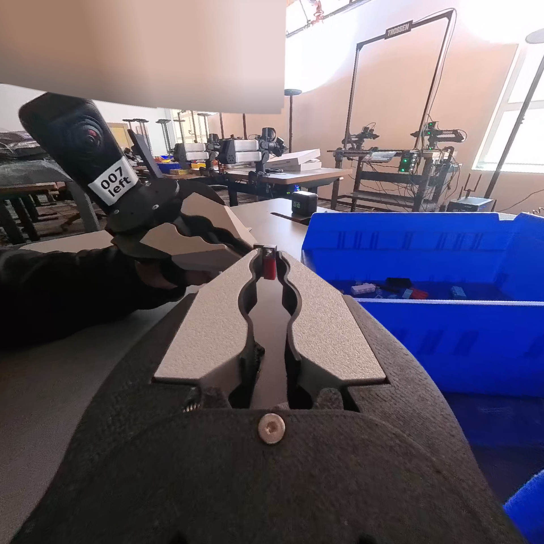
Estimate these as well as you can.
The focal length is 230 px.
Pixel 275,287 closer than 19 inches to the lens? Yes
I'd like the distance from the camera to pixel 218,202. Use a full sentence. Seen from the camera, pixel 218,202 lies at a depth of 7.6 inches.
what is distance of pixel 461,56 to the camera
Use a full sentence. Pixel 461,56 sits 104.9 inches from the camera.
Relative to the camera, is pixel 518,242 farther off than pixel 216,334? Yes
Estimate depth: pixel 463,129. Use a full sentence. The range from the camera to pixel 463,129 is 113.0 inches.
